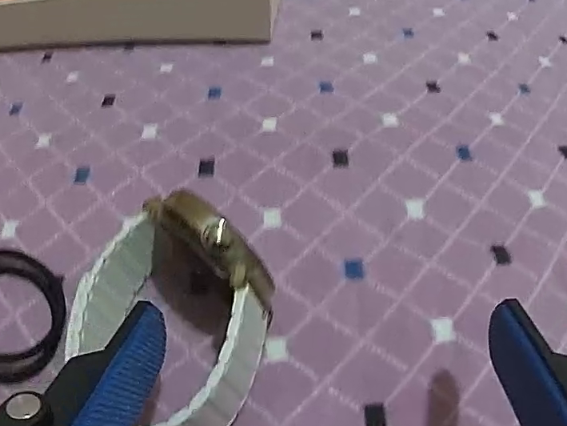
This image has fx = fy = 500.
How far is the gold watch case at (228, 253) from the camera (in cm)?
14.1
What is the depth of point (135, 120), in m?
0.212
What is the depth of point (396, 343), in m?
0.145
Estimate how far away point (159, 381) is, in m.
0.133
